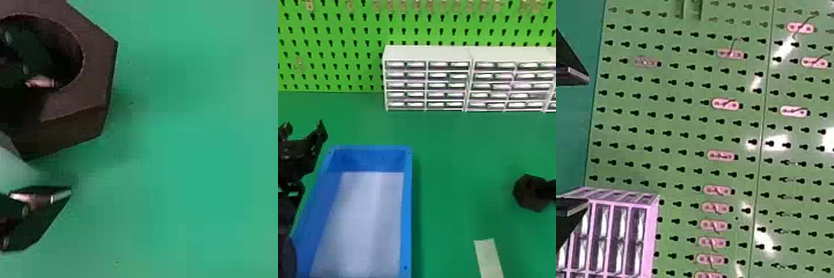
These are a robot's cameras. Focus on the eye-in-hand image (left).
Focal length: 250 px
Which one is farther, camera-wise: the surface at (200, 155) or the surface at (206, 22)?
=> I'd go with the surface at (206, 22).
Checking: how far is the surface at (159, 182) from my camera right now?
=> Approximately 9in.
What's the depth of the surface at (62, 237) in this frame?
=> Approximately 8in.
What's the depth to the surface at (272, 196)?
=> 10in from the camera.
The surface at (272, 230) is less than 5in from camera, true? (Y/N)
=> N
